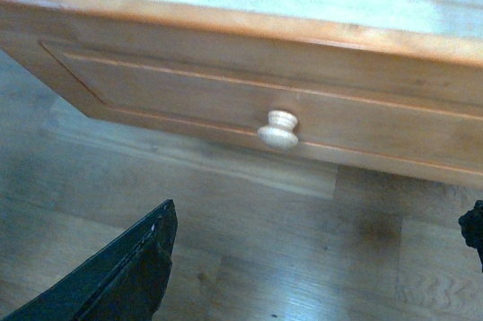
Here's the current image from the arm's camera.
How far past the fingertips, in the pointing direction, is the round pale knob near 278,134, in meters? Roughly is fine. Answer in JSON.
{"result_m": 0.11}
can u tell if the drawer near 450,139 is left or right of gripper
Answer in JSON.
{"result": "right"}
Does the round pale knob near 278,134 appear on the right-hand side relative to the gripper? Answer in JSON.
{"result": false}
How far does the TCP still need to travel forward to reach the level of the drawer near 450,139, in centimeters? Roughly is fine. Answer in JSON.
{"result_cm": 10}
